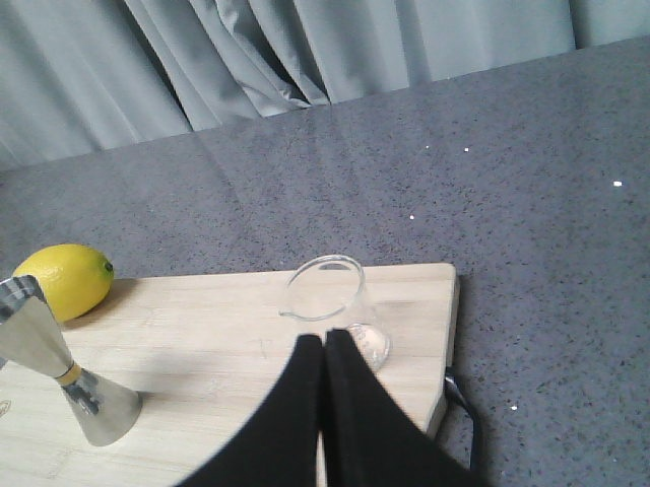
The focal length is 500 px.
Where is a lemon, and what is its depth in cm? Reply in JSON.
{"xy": [73, 273], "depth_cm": 40.8}
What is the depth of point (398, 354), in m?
0.299
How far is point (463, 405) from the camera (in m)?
0.271
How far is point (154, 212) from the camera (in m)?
0.597
